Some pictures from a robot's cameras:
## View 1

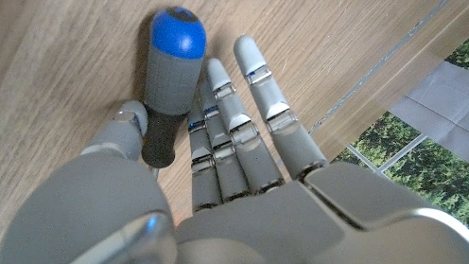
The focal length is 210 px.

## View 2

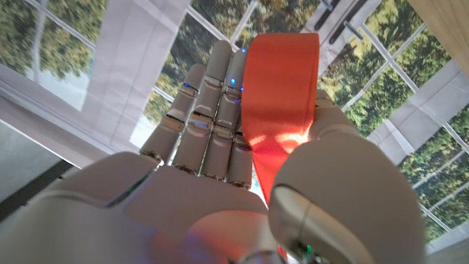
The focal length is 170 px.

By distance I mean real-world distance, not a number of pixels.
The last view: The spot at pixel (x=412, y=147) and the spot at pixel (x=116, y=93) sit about 0.87 m from each other.
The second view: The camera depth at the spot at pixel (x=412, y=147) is 0.50 m.
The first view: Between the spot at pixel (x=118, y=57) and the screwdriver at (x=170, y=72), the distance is 0.04 m.
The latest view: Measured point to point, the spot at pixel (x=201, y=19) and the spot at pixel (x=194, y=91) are 0.35 m apart.
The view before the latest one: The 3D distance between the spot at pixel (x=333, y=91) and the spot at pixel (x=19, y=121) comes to 0.35 m.
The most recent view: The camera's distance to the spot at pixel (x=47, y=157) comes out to 1.06 m.
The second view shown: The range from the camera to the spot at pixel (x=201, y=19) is 0.39 m.
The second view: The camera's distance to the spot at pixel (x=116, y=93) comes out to 0.48 m.
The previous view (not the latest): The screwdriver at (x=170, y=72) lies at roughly 0.11 m from the camera.
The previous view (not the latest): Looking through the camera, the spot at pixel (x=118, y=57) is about 0.12 m away.
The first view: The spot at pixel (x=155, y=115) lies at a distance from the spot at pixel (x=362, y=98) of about 0.40 m.
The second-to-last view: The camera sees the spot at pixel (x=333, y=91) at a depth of 0.33 m.
